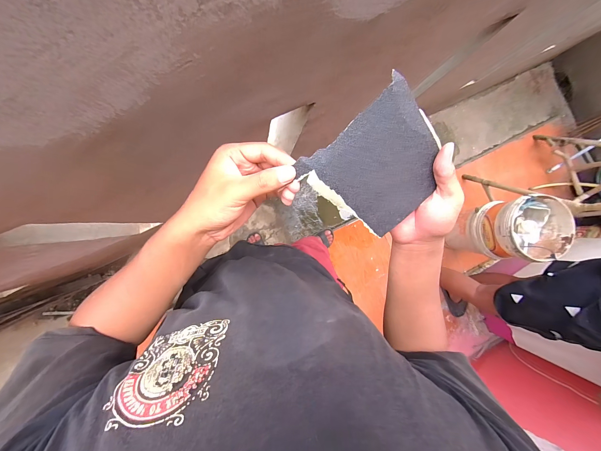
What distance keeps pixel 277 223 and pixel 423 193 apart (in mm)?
1248

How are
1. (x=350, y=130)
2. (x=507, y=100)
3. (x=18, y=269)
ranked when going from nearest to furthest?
1. (x=350, y=130)
2. (x=18, y=269)
3. (x=507, y=100)

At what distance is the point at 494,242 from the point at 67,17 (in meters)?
1.572

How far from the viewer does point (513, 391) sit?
1466 millimetres

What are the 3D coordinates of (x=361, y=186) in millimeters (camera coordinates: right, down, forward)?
(62, -40, 263)

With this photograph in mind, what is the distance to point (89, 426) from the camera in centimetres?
17.4

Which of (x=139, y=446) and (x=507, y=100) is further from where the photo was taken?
(x=507, y=100)

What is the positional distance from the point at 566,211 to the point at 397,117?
1401 mm

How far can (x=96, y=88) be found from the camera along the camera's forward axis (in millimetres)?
214

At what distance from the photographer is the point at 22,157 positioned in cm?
25.3

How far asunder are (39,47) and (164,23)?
0.079m

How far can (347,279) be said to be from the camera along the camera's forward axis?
1563 mm

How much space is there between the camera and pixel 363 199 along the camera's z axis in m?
0.271

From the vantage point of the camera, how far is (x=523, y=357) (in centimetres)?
148.8

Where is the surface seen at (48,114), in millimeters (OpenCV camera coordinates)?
(-215, -95, 220)

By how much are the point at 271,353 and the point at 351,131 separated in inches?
8.18

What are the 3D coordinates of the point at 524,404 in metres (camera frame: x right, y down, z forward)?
(1.214, 0.968, 1.398)

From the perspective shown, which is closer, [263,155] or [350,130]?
[350,130]

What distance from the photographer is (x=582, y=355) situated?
1.198 m

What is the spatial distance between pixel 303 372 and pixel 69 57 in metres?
0.287

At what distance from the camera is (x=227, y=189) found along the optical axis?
0.247 meters

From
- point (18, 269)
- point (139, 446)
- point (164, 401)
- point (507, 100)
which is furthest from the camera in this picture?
point (507, 100)

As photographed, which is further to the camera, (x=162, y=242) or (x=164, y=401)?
(x=162, y=242)
